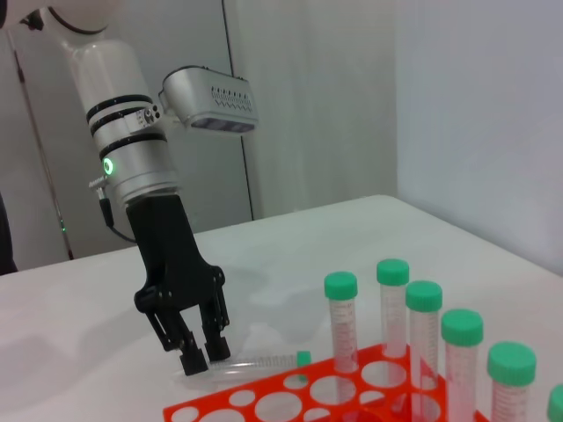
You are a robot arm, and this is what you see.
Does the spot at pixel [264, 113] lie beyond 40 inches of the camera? Yes.
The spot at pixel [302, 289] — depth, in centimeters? About 63.0 centimeters.
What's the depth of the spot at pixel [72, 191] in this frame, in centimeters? About 214.8 centimeters.
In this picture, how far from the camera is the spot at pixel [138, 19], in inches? About 79.8 inches.
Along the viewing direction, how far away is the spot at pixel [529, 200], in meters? About 0.636 meters.
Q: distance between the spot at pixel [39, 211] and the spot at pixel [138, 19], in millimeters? About 846 millimeters.
